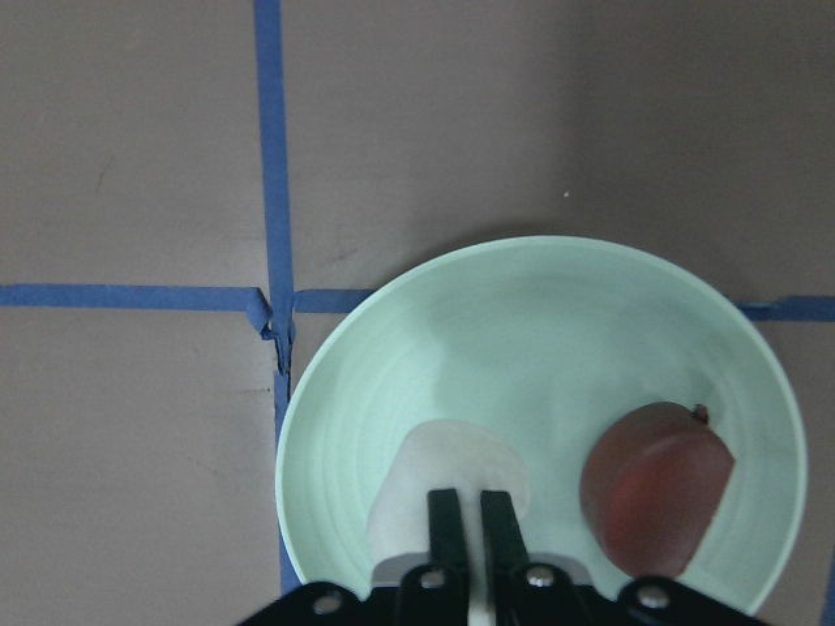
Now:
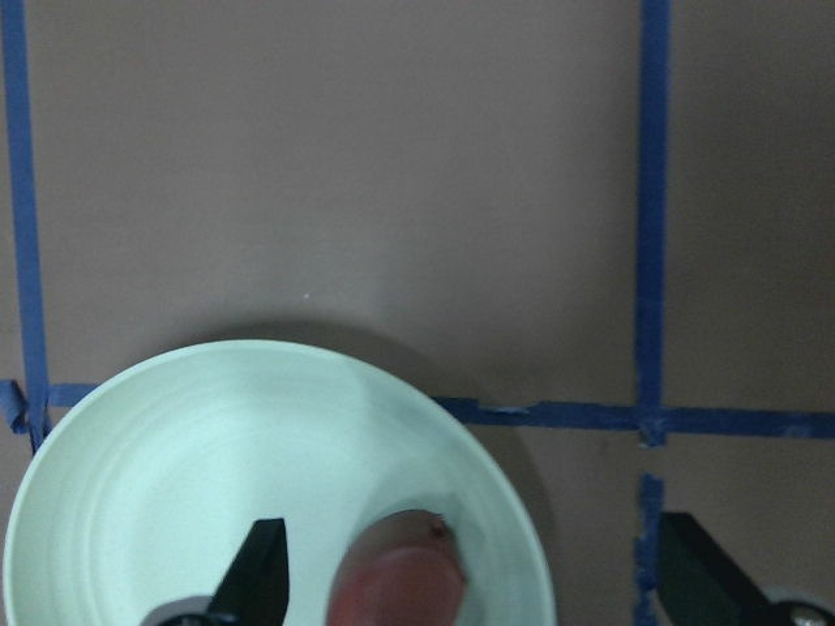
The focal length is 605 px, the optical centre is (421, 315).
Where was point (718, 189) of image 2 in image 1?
out of view
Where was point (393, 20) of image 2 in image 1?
out of view
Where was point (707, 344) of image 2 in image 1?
out of view
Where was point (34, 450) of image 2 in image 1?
[276, 351]
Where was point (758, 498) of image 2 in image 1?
out of view
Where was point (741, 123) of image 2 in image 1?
out of view
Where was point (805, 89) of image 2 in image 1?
out of view
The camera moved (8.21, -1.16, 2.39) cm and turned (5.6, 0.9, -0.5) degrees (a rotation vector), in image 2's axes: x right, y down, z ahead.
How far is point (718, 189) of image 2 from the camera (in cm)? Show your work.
Same point in image 1: out of view, so can't triangulate
Depth ≈ 19.8 cm
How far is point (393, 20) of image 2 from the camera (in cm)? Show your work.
Same point in image 1: out of view, so can't triangulate
Depth ≈ 20.0 cm
